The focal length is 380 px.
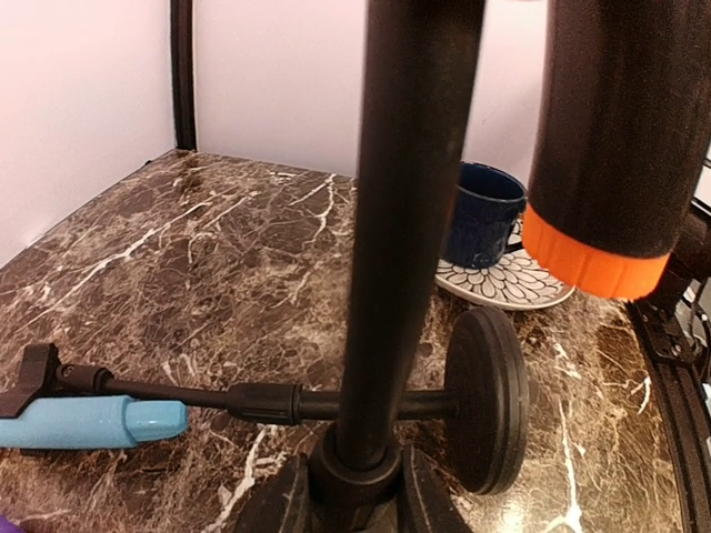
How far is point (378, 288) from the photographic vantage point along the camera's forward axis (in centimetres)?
5.0

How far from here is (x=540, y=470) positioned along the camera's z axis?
21.7 cm

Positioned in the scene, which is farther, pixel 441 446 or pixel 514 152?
pixel 514 152

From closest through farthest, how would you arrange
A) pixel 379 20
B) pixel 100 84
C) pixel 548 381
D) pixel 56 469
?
pixel 379 20, pixel 56 469, pixel 548 381, pixel 100 84

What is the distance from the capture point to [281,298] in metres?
0.335

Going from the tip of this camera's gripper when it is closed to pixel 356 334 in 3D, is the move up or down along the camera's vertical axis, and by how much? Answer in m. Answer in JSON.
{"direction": "up", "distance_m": 0.044}

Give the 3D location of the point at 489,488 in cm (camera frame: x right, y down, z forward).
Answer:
(7.1, 11.0, 16.0)

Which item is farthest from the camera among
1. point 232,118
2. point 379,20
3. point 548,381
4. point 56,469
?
point 232,118

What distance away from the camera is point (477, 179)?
1.257ft

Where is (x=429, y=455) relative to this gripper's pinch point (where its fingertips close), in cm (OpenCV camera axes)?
(5.3, 7.0, 13.5)

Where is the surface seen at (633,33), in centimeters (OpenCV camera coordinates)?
(3.8, -3.1, 3.3)

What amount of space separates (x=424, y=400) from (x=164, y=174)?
493mm

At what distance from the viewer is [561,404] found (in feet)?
0.858

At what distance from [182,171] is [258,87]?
0.195m

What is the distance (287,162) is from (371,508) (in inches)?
24.71

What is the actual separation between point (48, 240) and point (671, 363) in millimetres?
725

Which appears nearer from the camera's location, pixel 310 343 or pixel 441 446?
pixel 441 446

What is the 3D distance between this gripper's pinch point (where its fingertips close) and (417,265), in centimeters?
7.1

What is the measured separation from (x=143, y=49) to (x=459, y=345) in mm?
620

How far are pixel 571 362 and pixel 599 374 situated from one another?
3.2 centimetres

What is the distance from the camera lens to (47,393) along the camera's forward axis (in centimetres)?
19.1

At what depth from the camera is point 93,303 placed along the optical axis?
0.300 m

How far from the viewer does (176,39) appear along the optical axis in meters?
0.536

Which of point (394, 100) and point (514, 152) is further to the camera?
point (514, 152)

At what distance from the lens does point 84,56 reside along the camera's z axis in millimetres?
380

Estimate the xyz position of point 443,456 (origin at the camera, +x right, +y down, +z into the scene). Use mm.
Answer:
(65, 125, 227)

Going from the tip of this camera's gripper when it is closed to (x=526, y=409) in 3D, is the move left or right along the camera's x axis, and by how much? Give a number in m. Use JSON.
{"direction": "right", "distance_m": 0.078}
